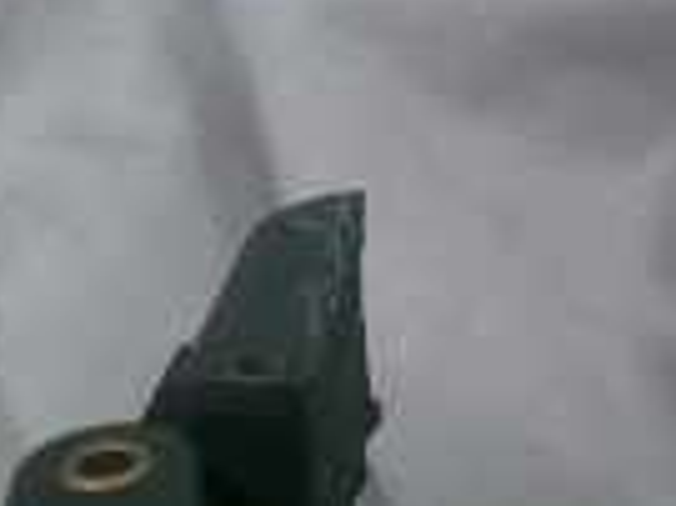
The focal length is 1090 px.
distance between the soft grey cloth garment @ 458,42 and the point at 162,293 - 6.3 cm
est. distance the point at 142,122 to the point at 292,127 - 3.6 cm
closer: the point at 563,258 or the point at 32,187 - the point at 563,258
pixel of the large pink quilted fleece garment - not found
